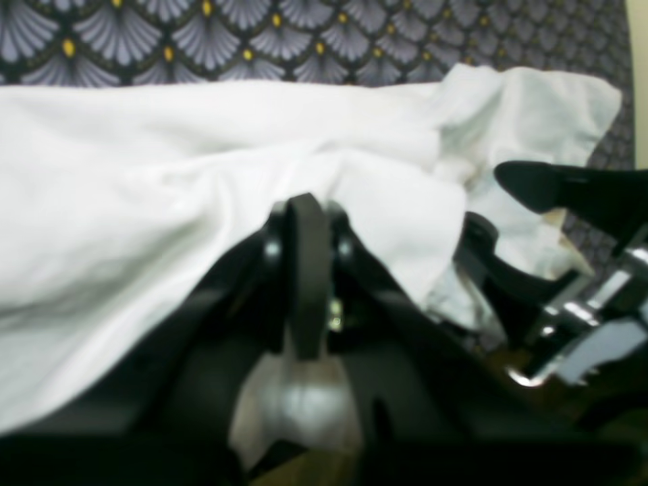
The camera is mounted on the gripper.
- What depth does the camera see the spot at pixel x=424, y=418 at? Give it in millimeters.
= 62
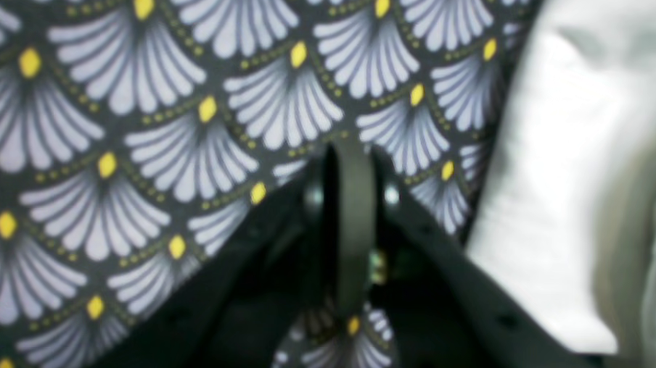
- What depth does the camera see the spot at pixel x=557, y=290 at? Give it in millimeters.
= 132
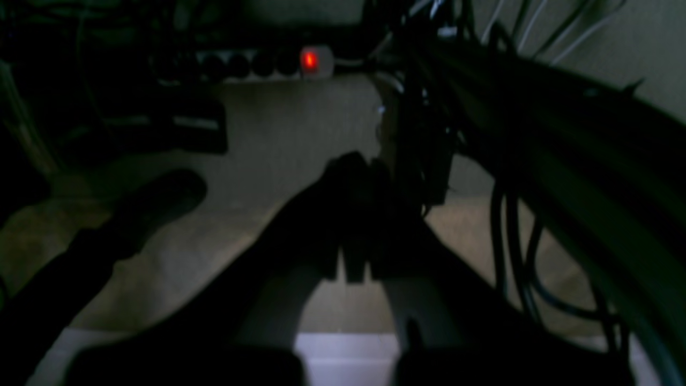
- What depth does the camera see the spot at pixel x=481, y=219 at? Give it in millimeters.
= 825
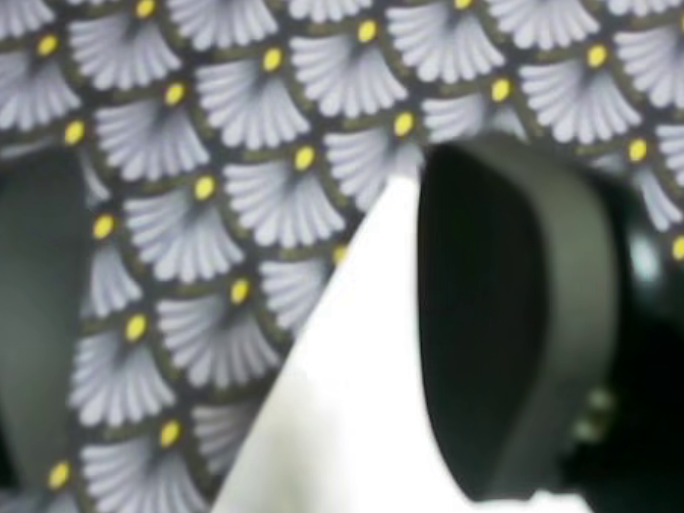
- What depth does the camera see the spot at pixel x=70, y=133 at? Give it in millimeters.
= 220
